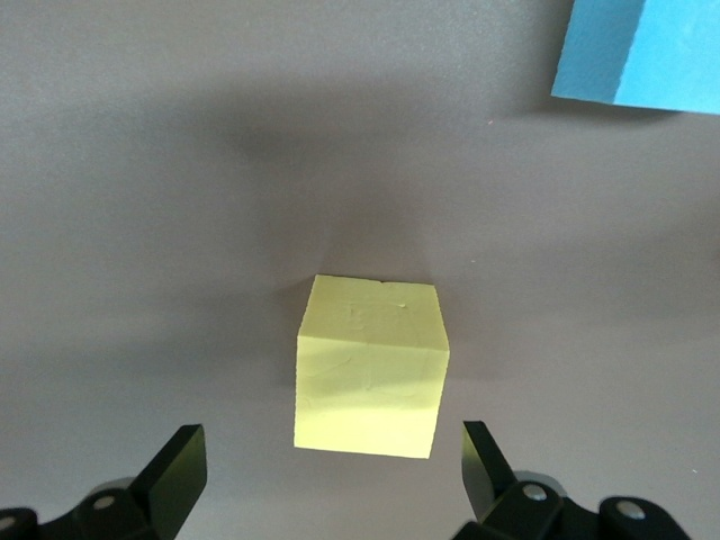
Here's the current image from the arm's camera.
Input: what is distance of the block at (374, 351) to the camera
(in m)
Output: 0.177 metres
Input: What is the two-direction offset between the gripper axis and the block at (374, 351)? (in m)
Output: Right: 0.016 metres, then up: 0.026 metres
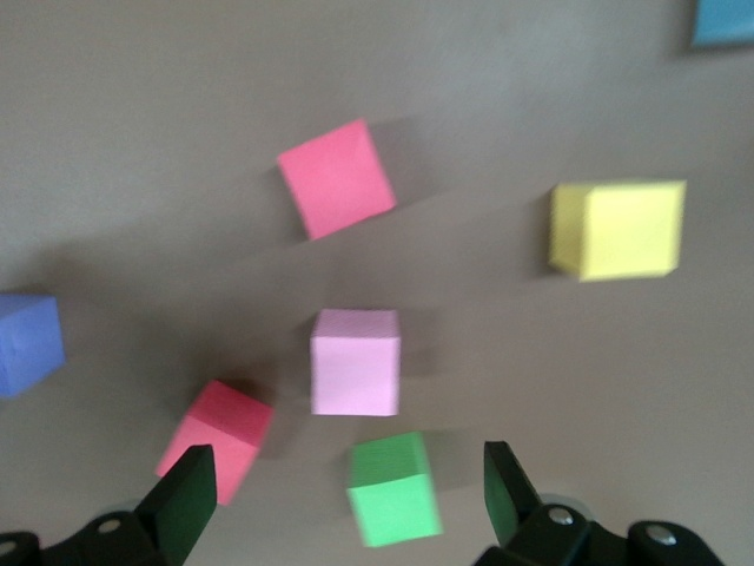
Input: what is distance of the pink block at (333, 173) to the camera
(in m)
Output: 0.292 metres
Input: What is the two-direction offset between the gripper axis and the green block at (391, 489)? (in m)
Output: Right: 0.022 metres, then down: 0.123 metres
